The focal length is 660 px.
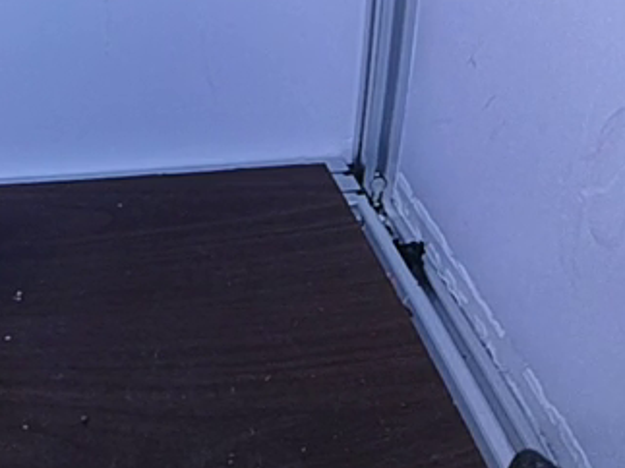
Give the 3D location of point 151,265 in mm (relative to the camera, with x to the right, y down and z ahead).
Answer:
(-97, 20, 390)

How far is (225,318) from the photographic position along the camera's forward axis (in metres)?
0.358

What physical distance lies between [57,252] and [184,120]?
0.152m

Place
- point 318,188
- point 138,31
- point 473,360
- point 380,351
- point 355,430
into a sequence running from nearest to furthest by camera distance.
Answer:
1. point 355,430
2. point 380,351
3. point 473,360
4. point 138,31
5. point 318,188

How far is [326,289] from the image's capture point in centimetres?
38.8

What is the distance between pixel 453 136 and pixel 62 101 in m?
0.280

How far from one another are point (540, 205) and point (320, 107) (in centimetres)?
22.4

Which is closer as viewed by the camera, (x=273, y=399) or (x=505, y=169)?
(x=273, y=399)

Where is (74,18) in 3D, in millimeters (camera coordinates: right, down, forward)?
(-164, -149, 417)

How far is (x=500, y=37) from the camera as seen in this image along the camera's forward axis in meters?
0.354

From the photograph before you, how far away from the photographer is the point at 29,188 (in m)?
0.444

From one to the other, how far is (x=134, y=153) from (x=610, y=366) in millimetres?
366

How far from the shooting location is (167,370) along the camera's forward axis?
1.056 feet

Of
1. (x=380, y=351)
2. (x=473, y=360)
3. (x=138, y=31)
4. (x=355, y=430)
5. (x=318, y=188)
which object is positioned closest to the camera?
(x=355, y=430)

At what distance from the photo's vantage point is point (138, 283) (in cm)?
37.4

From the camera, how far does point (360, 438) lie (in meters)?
0.298

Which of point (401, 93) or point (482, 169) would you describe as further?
point (401, 93)

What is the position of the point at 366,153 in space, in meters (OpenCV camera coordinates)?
(0.044, -0.064, 0.524)

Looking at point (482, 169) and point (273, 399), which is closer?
point (273, 399)

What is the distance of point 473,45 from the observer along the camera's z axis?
38.3cm

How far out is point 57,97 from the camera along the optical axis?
44.7 cm

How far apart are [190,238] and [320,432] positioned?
0.557 feet

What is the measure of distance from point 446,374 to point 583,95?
15.5 centimetres
